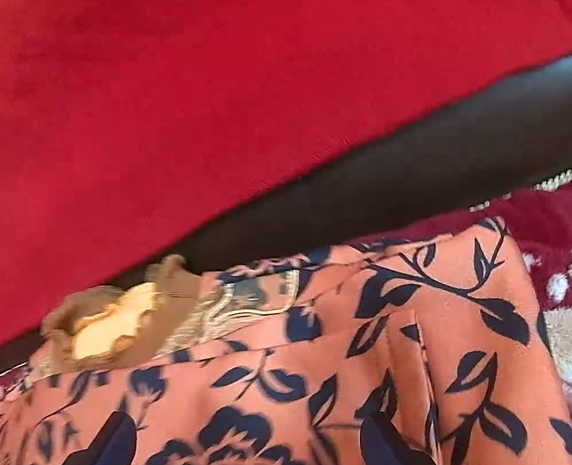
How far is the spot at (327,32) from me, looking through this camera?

That's 0.216 m.

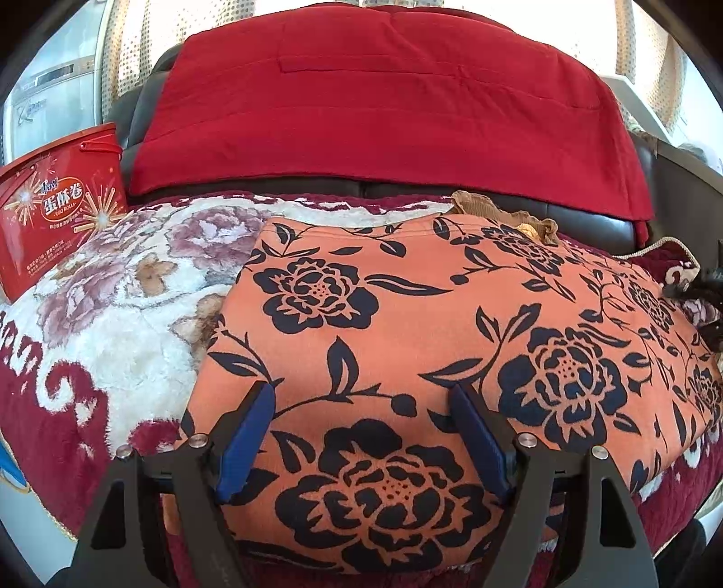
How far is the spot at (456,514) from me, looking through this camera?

That's 0.075 m.

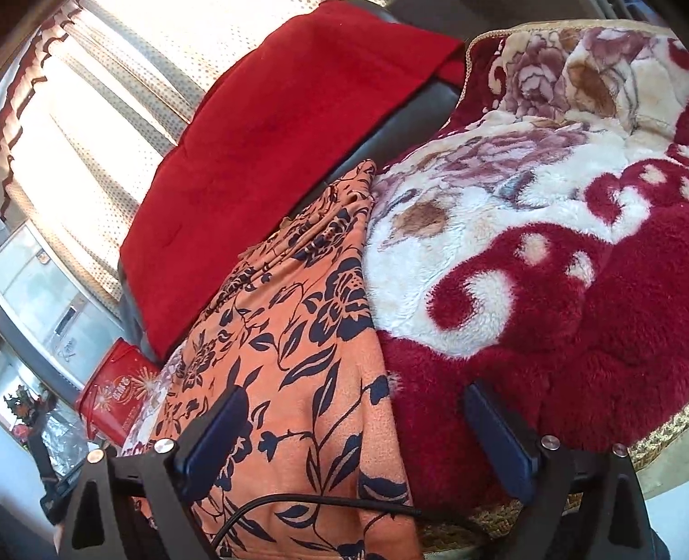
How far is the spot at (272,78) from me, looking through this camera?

That's 0.541 m.

